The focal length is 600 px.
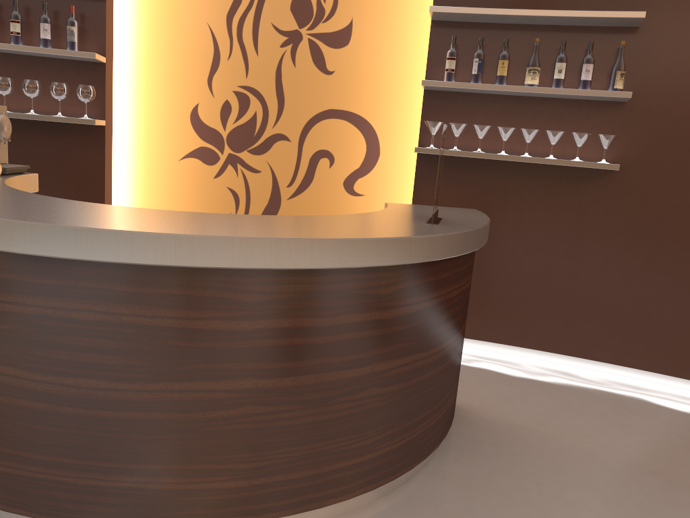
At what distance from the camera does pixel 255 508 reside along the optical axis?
207cm

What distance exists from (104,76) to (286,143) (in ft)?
4.75

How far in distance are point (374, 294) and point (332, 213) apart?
2940mm

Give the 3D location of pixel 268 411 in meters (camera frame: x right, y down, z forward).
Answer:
(-0.26, 0.51, 2.01)

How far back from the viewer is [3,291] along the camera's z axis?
1.87 metres

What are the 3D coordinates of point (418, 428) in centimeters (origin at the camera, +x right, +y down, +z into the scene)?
(30, 70, 248)

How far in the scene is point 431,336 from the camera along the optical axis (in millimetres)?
2423

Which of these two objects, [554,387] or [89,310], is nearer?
[89,310]

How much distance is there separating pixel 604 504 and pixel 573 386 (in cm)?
137

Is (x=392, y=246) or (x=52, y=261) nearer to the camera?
(x=52, y=261)

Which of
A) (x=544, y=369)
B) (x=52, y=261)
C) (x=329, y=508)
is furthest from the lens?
(x=544, y=369)

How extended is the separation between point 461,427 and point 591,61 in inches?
91.2

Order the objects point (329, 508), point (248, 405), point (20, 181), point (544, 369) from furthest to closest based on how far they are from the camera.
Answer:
point (544, 369) > point (20, 181) > point (329, 508) > point (248, 405)

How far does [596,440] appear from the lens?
3.11 m

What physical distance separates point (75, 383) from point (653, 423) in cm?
303

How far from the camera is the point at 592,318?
400 cm

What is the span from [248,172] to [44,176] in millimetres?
1536

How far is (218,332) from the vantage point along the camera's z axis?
6.23 ft

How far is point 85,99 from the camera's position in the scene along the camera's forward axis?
3988 mm

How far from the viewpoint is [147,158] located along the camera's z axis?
197 inches

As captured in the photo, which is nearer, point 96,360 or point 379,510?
point 96,360

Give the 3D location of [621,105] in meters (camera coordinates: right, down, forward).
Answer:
(1.74, -0.96, 3.75)

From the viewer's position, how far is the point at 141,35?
4.82 meters
